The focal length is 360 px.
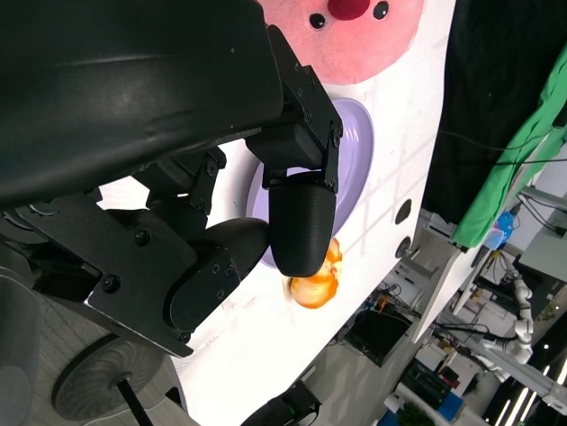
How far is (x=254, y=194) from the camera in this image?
326mm

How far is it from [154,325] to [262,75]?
68 millimetres

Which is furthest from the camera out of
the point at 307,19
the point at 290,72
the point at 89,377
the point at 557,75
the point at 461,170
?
the point at 89,377

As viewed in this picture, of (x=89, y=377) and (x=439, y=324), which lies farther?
(x=439, y=324)

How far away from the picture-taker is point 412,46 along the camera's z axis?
0.44m

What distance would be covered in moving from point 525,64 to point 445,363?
5411 millimetres

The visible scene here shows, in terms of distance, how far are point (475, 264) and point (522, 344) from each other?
2.934 feet

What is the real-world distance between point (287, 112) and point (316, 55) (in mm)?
141

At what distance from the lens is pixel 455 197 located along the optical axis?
1000mm

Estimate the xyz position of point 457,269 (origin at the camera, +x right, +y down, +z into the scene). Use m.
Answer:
(0.641, 0.209, 1.298)

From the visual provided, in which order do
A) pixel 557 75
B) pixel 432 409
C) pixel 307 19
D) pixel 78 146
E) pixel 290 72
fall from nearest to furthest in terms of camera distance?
pixel 78 146 → pixel 290 72 → pixel 307 19 → pixel 557 75 → pixel 432 409

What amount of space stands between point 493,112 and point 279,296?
0.67 meters

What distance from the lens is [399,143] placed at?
547mm

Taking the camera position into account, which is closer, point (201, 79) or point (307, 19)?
point (201, 79)

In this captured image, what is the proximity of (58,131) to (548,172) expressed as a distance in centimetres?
230.3

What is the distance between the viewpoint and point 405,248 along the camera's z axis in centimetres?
84.8

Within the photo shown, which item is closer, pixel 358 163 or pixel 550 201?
pixel 358 163

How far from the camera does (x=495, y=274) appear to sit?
285.8 centimetres

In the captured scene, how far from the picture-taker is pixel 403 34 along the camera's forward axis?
24.3cm

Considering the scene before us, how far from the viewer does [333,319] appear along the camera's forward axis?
719 mm

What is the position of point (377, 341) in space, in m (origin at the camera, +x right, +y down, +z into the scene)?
(0.706, 0.966, 2.660)

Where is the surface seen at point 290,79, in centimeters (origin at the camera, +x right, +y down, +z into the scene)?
(0.2, -4.3, 11.4)

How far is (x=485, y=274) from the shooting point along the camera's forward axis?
9.540ft
